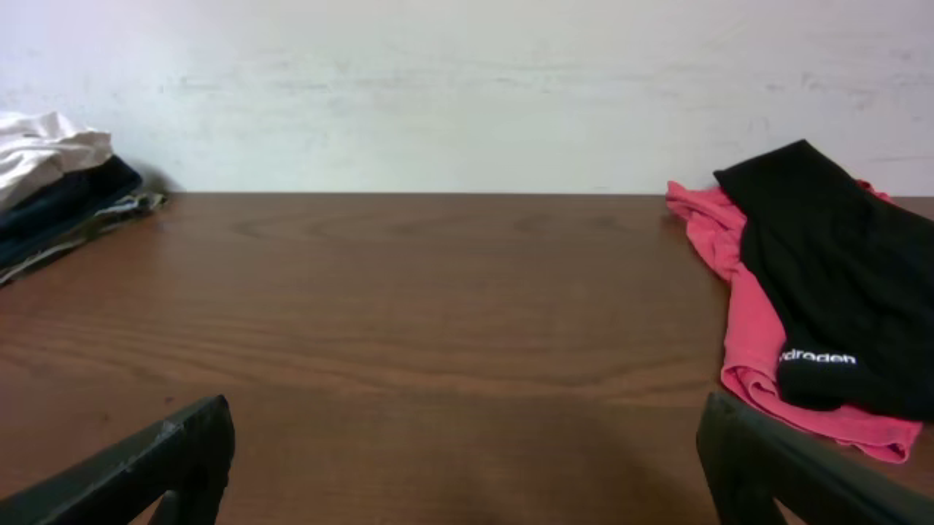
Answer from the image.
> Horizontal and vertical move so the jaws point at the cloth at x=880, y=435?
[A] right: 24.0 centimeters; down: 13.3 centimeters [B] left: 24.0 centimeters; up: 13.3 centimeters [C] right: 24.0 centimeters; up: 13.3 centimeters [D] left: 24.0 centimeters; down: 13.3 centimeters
[A] right: 24.0 centimeters; down: 13.3 centimeters
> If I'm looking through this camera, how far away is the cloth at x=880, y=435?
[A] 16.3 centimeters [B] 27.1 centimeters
[B] 27.1 centimeters
